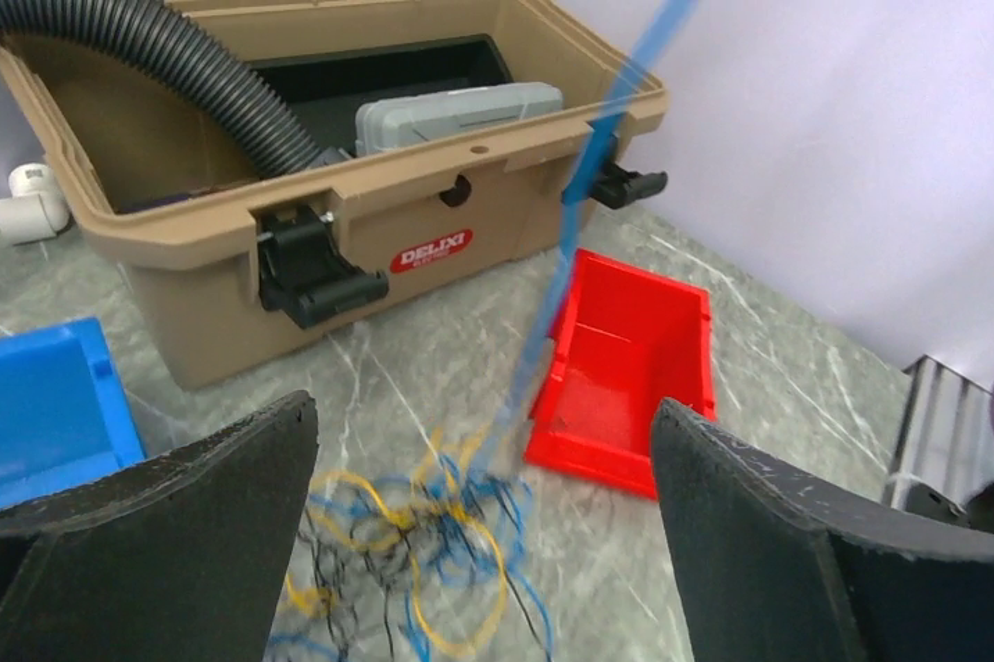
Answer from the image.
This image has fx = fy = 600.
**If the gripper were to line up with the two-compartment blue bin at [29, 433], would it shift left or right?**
Left

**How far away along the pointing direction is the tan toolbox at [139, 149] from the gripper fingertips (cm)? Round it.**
32cm

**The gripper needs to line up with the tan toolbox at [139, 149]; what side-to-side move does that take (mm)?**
Left 281mm

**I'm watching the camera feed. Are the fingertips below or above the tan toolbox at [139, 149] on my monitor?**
Below

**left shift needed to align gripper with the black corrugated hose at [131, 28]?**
Yes

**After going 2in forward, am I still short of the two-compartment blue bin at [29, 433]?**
Yes

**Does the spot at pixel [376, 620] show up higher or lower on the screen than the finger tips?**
Lower

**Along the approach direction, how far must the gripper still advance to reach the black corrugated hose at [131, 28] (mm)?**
277mm

